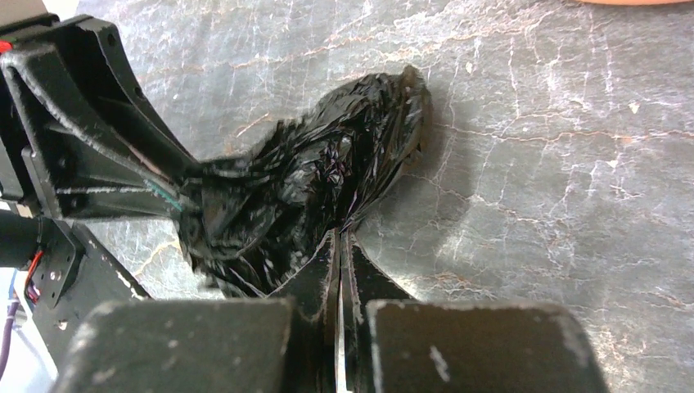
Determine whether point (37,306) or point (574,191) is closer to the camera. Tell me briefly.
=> point (574,191)
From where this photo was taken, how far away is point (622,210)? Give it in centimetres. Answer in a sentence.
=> It's roughly 13.6 cm from the lens.
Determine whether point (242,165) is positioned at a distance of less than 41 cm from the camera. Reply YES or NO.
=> YES
